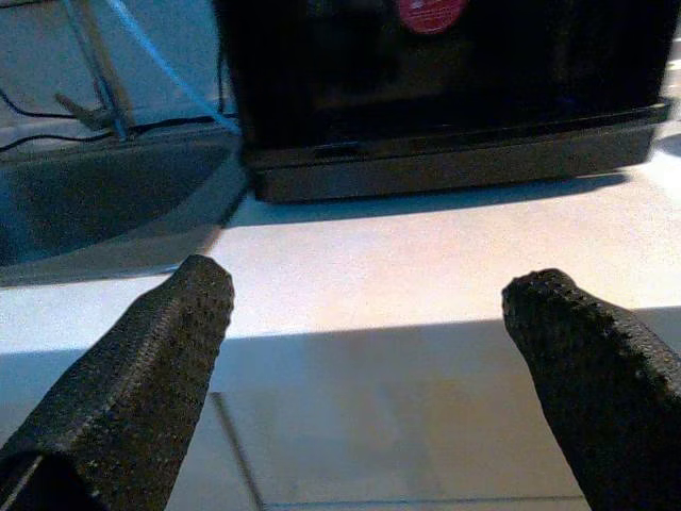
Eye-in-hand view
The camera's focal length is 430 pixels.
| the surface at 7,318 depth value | 24.6 cm |
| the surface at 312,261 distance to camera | 25.7 cm |
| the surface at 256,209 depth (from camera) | 33.6 cm |
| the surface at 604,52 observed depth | 28.5 cm |
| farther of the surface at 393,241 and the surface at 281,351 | The surface at 393,241 |
